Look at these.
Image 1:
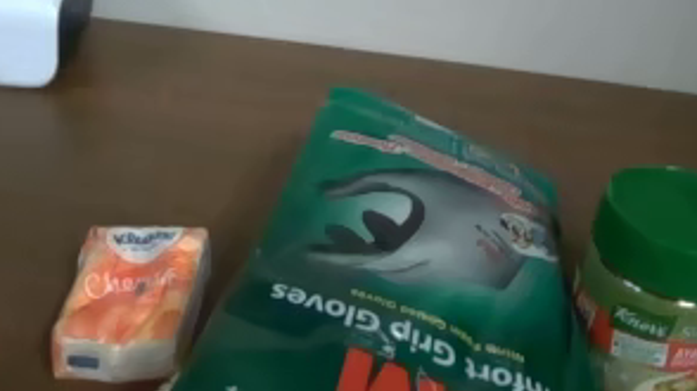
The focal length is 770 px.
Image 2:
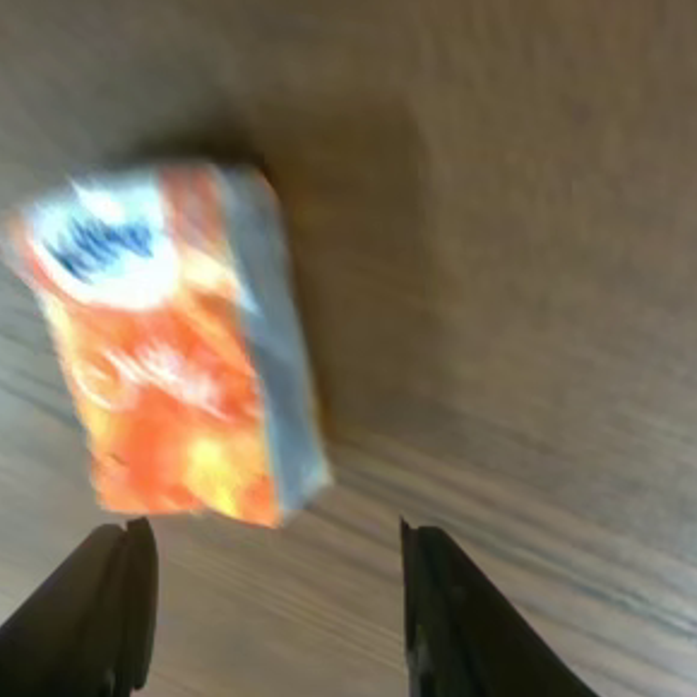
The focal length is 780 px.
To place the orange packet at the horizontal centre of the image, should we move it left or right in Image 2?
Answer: Right
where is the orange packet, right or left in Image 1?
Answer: Left
